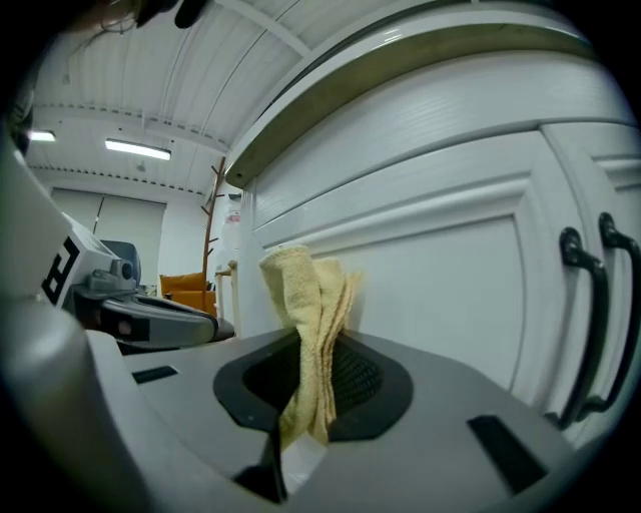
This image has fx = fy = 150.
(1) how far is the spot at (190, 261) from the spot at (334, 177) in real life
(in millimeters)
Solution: 4030
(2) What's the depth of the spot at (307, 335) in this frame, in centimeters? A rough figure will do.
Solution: 9
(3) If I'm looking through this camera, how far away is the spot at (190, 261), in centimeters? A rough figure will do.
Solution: 283
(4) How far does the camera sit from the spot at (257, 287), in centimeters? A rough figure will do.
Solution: 18
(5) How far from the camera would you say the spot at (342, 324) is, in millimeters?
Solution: 93
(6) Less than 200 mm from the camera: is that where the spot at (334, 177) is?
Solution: yes
